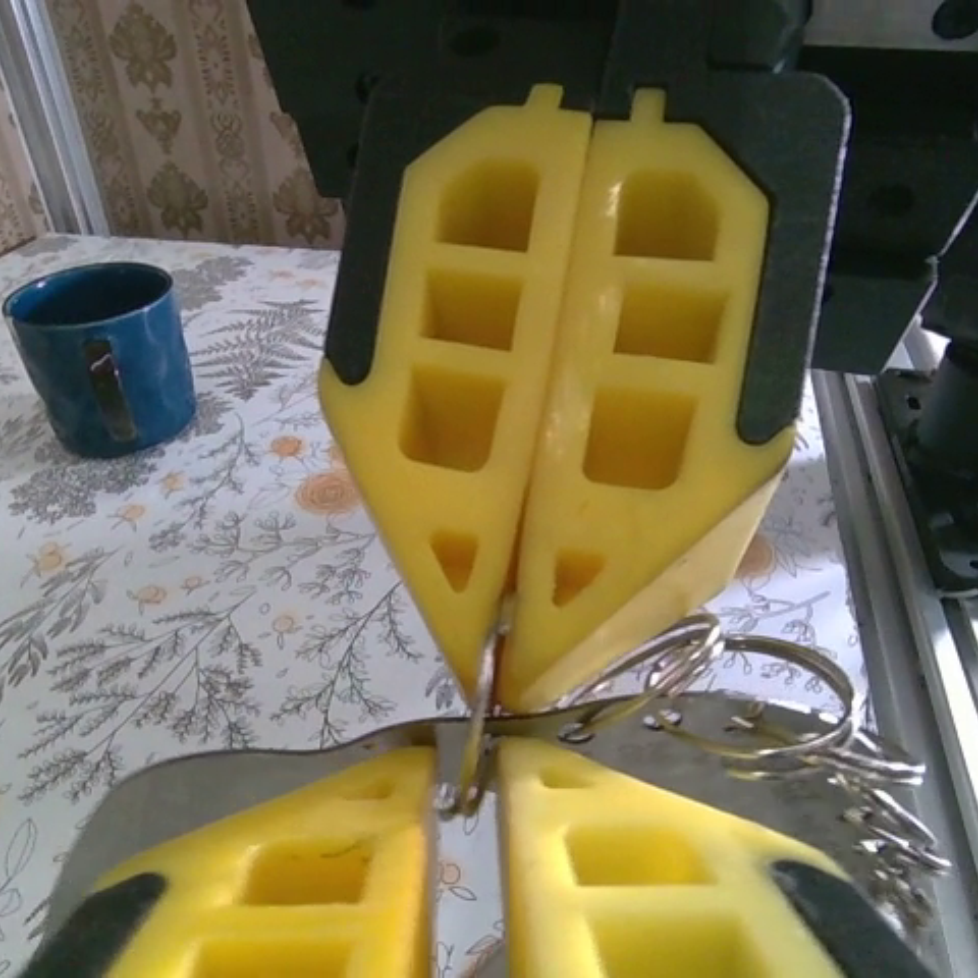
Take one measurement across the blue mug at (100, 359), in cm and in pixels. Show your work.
Actual span ≈ 8.2 cm
Edge pixels: (33, 380), (183, 334)
Apparent span = sqrt((183 - 33)^2 + (380 - 334)^2) = 157 px
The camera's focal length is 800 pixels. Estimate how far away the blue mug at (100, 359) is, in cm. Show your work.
Distance = focal length * actual span / apparent span = 800 * 8.2 / 157 = 41.8 cm
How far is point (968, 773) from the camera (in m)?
0.28
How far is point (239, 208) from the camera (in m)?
0.79
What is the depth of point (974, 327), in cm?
35.0
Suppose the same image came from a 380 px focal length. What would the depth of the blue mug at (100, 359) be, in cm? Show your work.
Distance = focal length * actual span / apparent span = 380 * 8.2 / 157 = 19.8 cm
